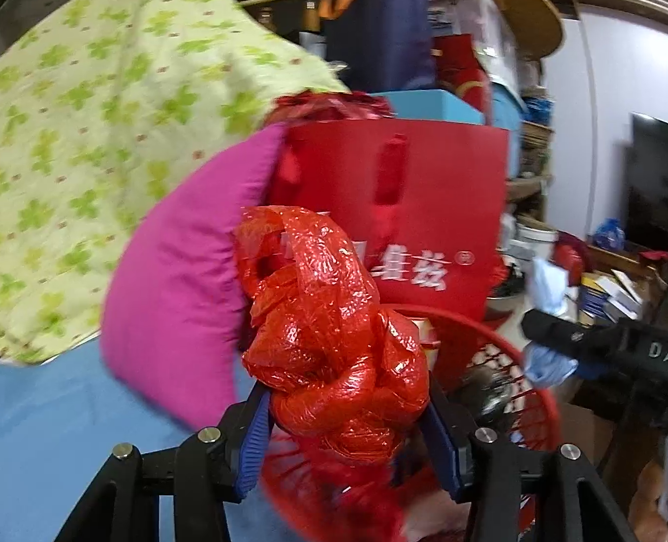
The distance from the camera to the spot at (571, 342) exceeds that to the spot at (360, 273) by 27 millimetres.
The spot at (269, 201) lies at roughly 349 millimetres from the camera.
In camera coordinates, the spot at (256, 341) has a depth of 95 millimetres.
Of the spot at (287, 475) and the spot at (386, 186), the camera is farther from the spot at (386, 186).
